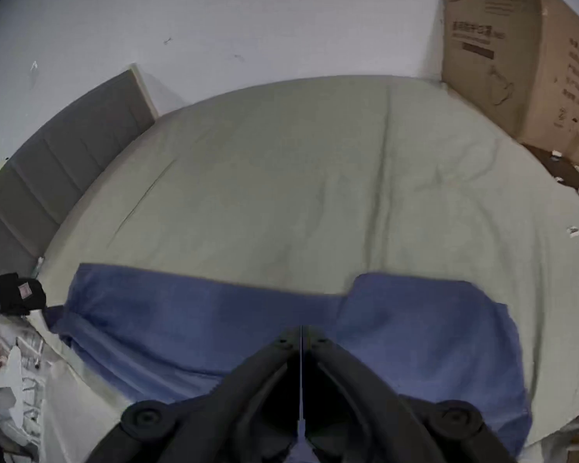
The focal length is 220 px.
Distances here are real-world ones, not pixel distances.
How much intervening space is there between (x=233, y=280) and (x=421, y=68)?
3.704ft

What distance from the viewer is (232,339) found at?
19.5cm

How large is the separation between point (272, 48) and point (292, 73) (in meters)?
0.155

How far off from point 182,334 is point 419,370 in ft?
0.766

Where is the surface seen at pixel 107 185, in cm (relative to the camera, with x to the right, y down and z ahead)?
(-60.6, -15.7, 56.4)

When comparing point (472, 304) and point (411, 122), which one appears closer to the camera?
point (472, 304)

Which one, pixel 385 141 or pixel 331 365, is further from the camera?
pixel 385 141

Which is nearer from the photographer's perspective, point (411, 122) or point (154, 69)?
point (411, 122)

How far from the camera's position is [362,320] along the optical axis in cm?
17.9

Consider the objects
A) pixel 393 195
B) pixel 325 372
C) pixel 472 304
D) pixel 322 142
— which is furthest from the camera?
pixel 322 142

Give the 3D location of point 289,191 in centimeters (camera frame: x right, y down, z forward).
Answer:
(-0.1, -5.9, 32.5)

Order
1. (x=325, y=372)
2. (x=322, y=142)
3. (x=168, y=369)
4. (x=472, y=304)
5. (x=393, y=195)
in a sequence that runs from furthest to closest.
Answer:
1. (x=322, y=142)
2. (x=393, y=195)
3. (x=168, y=369)
4. (x=472, y=304)
5. (x=325, y=372)

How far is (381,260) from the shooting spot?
0.224 meters

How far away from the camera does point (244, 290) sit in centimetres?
23.2

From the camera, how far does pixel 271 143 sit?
17.25 inches

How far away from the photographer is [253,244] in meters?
0.273

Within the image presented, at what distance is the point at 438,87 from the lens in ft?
2.021

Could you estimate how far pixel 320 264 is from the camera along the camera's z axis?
23.6cm

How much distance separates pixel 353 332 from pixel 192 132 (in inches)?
27.68

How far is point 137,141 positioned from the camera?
788 mm

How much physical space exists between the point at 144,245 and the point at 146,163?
387 millimetres

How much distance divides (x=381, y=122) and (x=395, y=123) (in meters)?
0.032

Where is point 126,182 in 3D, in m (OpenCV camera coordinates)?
(-0.471, -0.143, 0.516)
